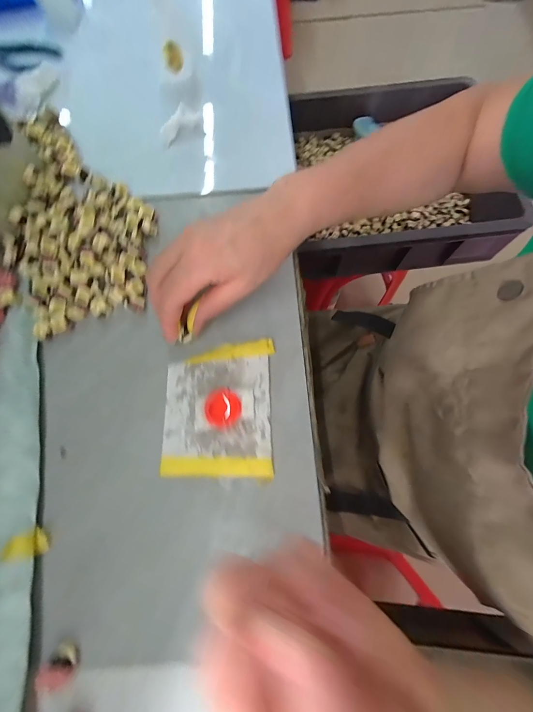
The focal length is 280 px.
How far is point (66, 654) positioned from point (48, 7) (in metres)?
0.696

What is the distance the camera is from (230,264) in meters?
0.212

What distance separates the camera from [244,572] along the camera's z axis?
0.122 meters

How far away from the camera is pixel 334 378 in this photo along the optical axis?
386 mm

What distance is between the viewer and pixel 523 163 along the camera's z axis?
19.7 cm

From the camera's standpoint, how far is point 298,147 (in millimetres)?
679

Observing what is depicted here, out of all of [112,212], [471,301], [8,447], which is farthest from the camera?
[112,212]

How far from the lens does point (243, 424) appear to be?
237mm

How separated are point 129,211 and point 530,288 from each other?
1.090ft

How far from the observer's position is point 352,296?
1079 millimetres

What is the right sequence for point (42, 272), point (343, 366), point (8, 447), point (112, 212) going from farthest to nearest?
1. point (343, 366)
2. point (112, 212)
3. point (42, 272)
4. point (8, 447)

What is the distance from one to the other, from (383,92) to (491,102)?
0.548m

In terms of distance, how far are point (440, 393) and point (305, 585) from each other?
168mm

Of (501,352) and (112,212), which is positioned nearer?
(501,352)

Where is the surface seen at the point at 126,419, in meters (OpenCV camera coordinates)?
(-0.129, 0.059, 0.263)

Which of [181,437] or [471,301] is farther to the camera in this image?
[181,437]

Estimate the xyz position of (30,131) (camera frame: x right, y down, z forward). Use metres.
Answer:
(-0.260, -0.247, 0.314)

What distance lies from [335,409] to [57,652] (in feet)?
1.008

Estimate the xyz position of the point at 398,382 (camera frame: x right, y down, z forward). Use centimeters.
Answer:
(11.7, 2.3, 25.1)

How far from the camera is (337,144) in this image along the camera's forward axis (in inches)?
26.34

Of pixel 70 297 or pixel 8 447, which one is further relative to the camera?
pixel 70 297

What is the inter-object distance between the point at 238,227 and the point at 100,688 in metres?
0.331

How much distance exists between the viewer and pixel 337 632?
0.101 metres
